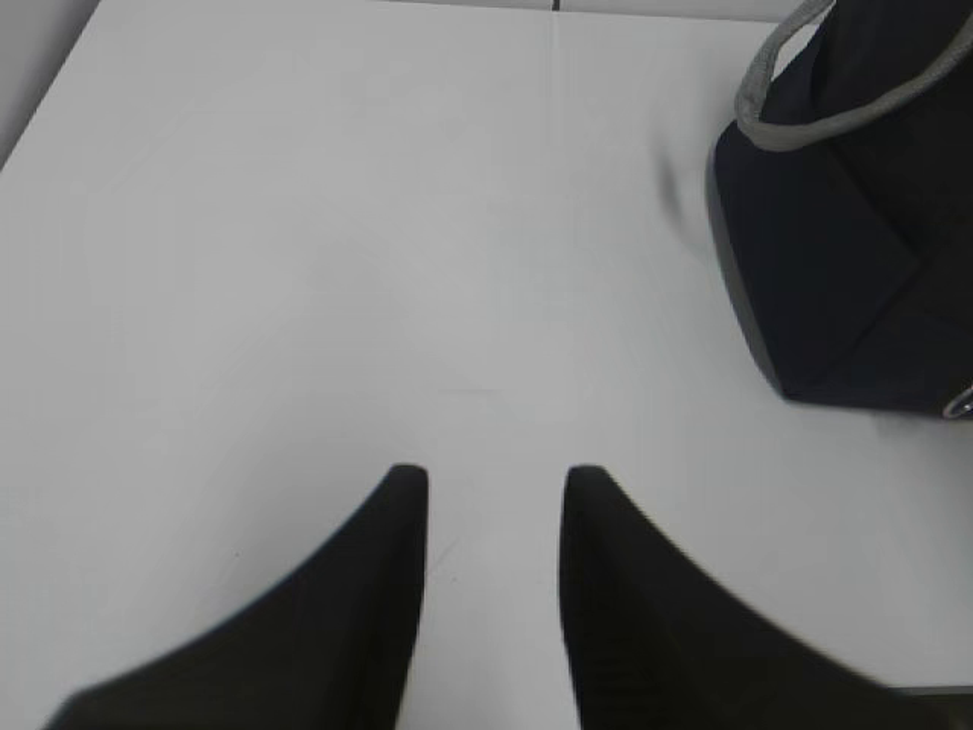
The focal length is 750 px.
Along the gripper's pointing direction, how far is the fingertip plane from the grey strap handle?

31.6 centimeters ahead.

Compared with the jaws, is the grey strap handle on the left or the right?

Easy: right.

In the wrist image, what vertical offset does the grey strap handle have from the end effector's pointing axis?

Looks like 2.9 centimeters up.

